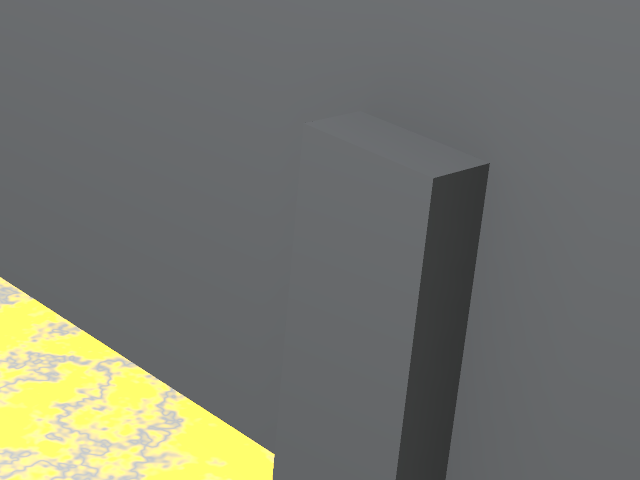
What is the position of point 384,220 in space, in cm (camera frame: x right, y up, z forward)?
(1.9, 0.6, 44.9)

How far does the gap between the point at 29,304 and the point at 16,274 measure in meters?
0.305

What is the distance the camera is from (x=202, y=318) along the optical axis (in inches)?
22.47

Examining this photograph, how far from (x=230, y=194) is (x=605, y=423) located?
171 mm

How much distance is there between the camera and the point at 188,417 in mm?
849

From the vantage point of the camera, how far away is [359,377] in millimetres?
472

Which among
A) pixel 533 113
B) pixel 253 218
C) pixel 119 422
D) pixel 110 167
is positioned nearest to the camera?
pixel 533 113

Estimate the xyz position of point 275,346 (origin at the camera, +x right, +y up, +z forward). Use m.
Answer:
(-0.016, -0.038, 0.542)

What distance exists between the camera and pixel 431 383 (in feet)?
1.526

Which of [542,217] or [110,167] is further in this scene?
[110,167]

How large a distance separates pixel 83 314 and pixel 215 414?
0.088m

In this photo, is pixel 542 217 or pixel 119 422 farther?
pixel 119 422

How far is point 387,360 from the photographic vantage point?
46.1cm

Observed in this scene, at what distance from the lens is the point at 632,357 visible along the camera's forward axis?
1.395ft

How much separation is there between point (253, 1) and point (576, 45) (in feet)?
0.447

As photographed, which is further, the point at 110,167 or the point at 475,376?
the point at 110,167

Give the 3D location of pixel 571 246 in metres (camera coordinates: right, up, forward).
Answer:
(0.073, -0.002, 0.433)

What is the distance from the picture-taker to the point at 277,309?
53.7 centimetres

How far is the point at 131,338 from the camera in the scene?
0.609 meters

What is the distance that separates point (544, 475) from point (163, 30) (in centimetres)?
21.6

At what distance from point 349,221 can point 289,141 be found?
63mm

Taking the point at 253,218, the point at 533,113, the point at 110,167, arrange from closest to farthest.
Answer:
the point at 533,113 < the point at 253,218 < the point at 110,167

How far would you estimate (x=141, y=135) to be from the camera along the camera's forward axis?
1.886 feet
